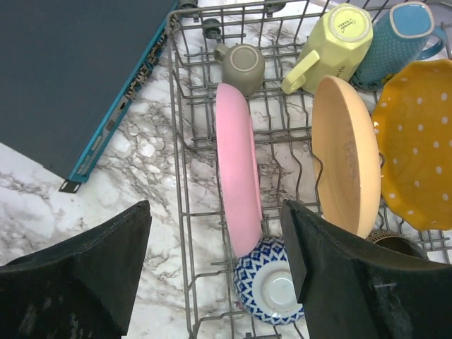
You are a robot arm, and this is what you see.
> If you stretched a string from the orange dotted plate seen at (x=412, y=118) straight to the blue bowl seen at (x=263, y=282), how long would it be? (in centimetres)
I'd say 27.8 cm.
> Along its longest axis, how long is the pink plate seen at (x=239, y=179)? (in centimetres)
Best guess, 17.2 cm.
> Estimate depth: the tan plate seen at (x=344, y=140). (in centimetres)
Around 33.9 cm.
